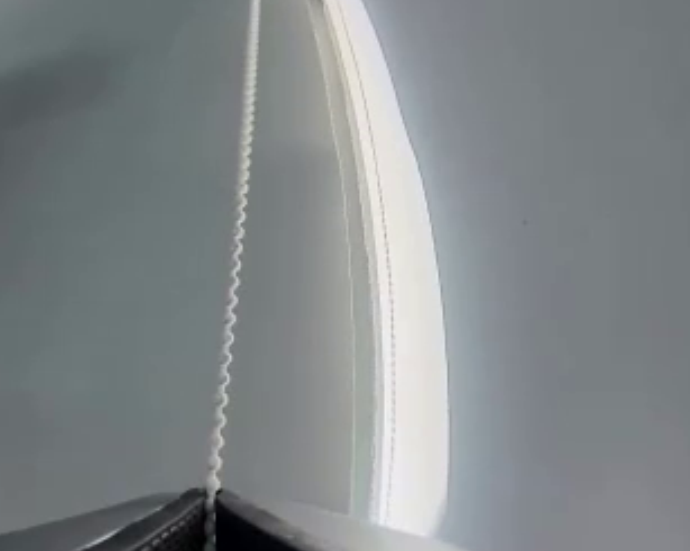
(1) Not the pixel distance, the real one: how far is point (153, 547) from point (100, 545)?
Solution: 0.015 m
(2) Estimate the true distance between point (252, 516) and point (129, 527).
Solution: 0.036 m
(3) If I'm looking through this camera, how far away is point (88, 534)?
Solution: 0.053 m
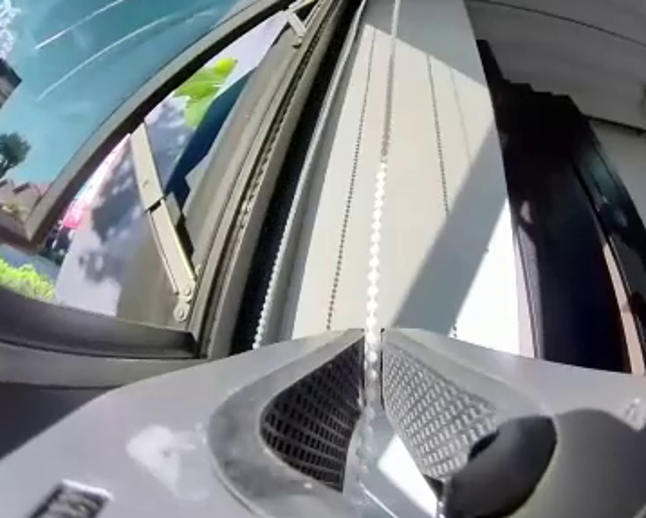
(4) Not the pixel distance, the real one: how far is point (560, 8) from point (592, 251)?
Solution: 1.812 m
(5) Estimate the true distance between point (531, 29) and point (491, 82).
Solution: 1.580 m
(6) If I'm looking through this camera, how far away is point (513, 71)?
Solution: 1.345 m
